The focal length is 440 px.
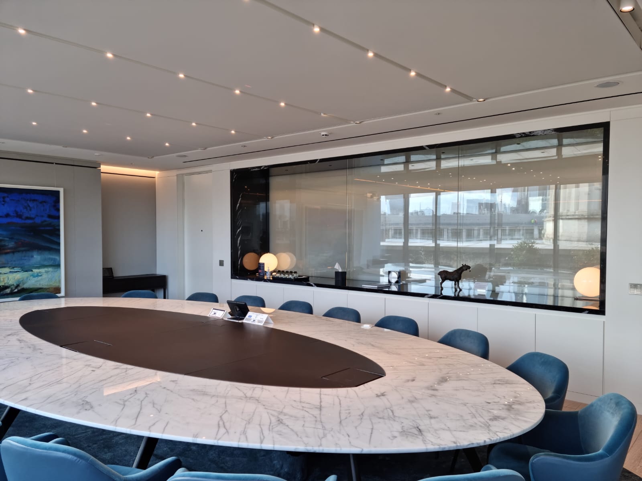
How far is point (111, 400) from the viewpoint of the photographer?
7.41 ft

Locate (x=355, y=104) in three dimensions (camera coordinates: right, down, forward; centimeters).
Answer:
(34, -134, 438)

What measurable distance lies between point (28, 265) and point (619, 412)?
7.96m

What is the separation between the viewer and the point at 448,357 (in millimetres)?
3084

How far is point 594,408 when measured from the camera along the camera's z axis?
2336 millimetres

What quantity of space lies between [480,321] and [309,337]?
99.0 inches

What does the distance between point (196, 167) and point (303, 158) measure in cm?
272

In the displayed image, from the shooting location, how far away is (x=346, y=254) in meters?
7.50

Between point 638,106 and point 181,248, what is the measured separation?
7948 mm

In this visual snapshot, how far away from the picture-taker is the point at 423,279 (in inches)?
258

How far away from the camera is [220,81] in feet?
12.3

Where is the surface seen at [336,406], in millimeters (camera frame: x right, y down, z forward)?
(78, 818, 2191)

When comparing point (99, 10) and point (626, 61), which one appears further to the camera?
point (626, 61)

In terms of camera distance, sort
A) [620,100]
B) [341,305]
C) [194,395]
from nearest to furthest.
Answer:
1. [194,395]
2. [620,100]
3. [341,305]

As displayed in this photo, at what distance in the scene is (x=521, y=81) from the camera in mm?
3695

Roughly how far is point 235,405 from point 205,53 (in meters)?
2.39

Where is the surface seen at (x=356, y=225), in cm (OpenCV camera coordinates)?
(58, -24, 741)

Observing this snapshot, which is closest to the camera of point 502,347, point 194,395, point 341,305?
point 194,395

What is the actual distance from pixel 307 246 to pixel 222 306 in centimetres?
310

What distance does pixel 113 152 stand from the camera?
716cm

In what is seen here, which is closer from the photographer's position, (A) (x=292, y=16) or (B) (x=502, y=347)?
(A) (x=292, y=16)

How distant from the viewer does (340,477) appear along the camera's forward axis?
3.06 metres
